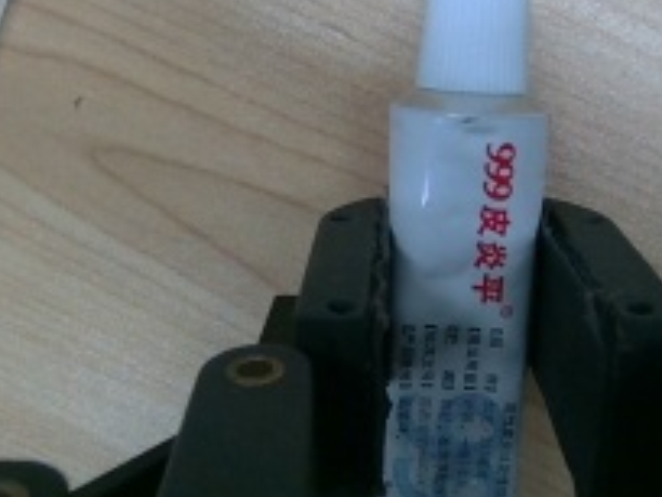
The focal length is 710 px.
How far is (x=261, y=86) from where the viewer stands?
113 mm

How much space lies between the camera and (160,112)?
0.383 ft

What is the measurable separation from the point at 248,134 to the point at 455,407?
2.17 inches

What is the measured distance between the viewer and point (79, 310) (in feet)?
0.417

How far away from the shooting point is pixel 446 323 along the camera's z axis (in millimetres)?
86

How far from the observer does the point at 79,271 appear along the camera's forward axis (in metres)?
0.125

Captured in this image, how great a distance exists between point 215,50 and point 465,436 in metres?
0.070

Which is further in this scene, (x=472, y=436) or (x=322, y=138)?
(x=322, y=138)

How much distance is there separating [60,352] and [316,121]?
6.1 cm

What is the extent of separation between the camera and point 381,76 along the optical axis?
0.110 metres

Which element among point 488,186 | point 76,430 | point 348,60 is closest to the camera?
point 488,186

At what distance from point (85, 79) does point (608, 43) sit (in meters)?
0.083

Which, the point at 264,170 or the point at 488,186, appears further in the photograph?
the point at 264,170

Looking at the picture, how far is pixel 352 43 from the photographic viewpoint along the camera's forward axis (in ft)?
0.359

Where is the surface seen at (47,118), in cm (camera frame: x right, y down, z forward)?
(-4.6, -2.2, 12.0)

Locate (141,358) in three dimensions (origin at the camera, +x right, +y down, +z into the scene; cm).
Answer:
(-3.3, 1.9, 12.8)

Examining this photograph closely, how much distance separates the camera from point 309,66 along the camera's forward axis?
111 mm

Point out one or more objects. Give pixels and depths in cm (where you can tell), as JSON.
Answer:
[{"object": "white cap", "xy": [478, 24]}, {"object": "small ointment tube", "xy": [462, 212], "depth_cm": 8.3}]
